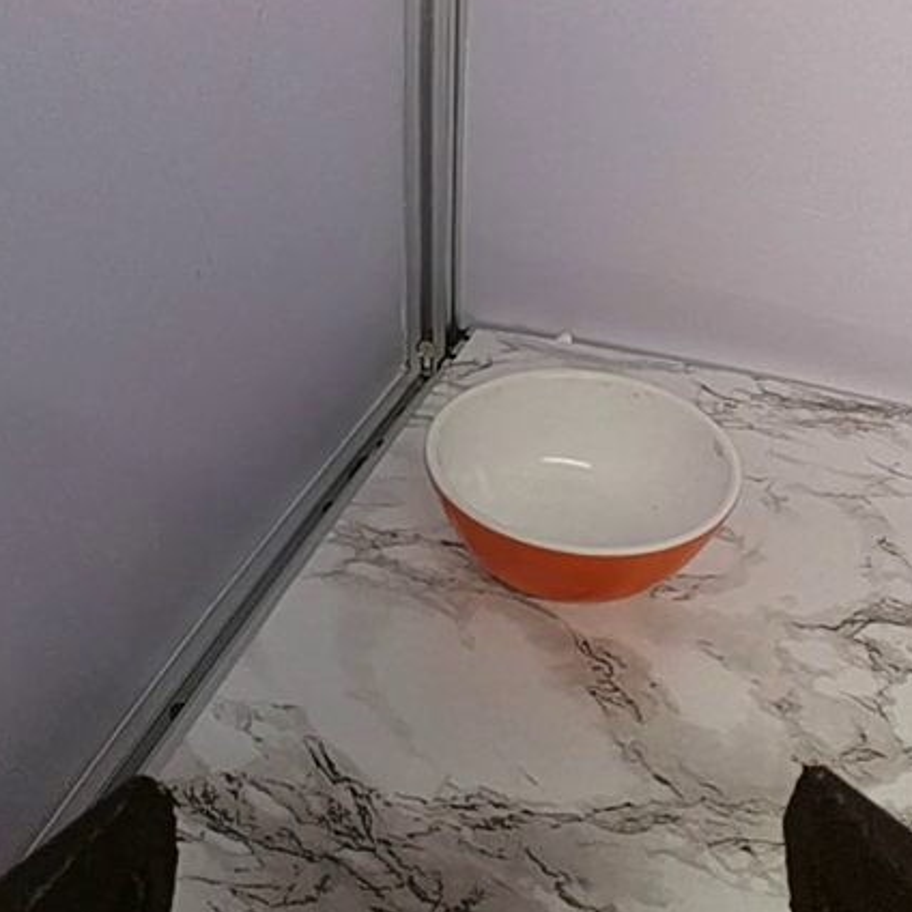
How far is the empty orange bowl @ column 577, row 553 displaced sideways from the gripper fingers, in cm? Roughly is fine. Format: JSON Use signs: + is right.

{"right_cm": 3}

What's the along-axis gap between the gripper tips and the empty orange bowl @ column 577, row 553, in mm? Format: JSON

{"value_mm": 125}

